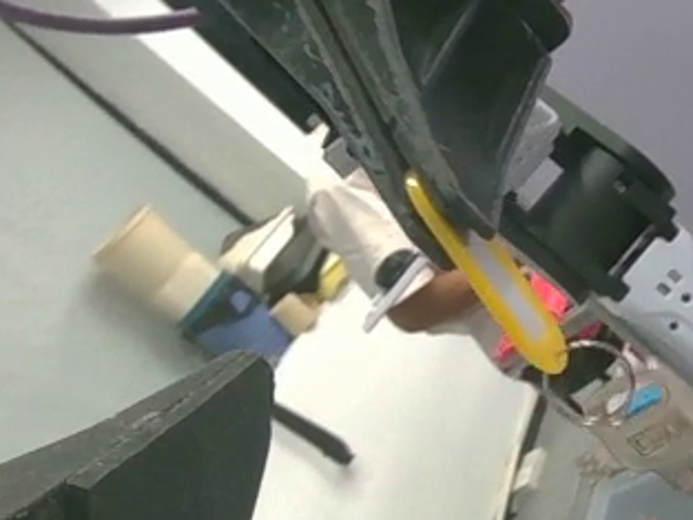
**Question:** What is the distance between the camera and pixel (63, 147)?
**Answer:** 3.42 meters

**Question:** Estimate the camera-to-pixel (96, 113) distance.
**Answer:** 3.58 meters

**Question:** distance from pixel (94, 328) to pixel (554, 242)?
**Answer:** 2.72 meters

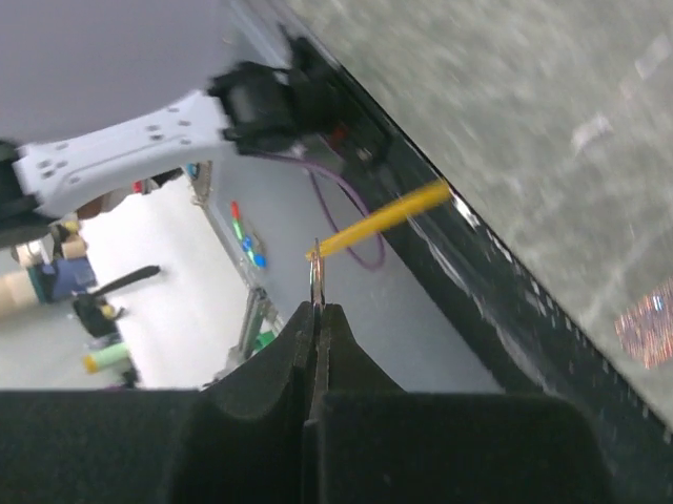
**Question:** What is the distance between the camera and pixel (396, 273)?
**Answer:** 0.55 meters

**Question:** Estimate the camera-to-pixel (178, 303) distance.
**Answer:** 2.62 meters

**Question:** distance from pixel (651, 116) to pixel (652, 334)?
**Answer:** 0.14 meters

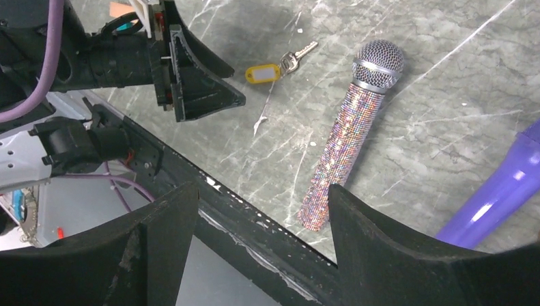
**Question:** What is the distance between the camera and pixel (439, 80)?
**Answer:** 0.30 meters

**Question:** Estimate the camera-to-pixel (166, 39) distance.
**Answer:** 0.30 meters

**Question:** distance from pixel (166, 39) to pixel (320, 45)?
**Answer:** 0.18 meters

